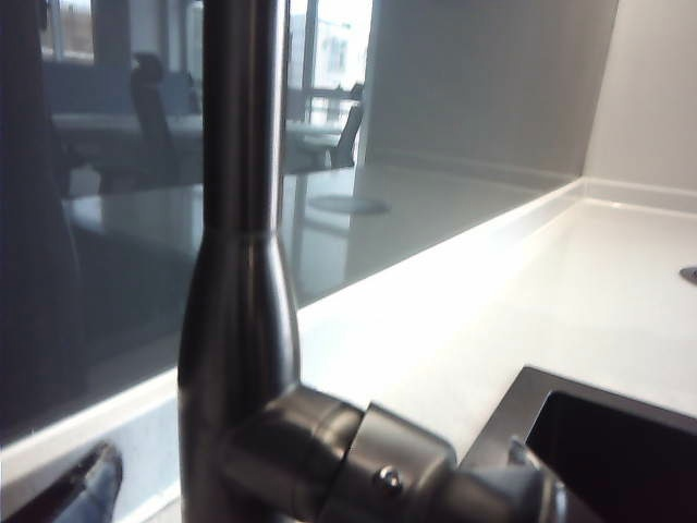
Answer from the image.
what is the distance from camera to pixel (x=536, y=369) minus the distance to pixel (x=198, y=74) Answer: around 15.4 cm
hey which is further back, pixel (x=209, y=506) or pixel (x=304, y=117) Answer: pixel (x=304, y=117)
I want to know how far pixel (x=263, y=216) is from the camera. Answer: around 15.2 cm
What's the camera depth reading for pixel (x=618, y=288)? Answer: around 59.6 cm
Give me the range from the camera to pixel (x=351, y=41). Answer: around 30.9 cm
Q: distance between pixel (x=536, y=369) and pixel (x=263, y=216)? Answer: around 29.2 cm
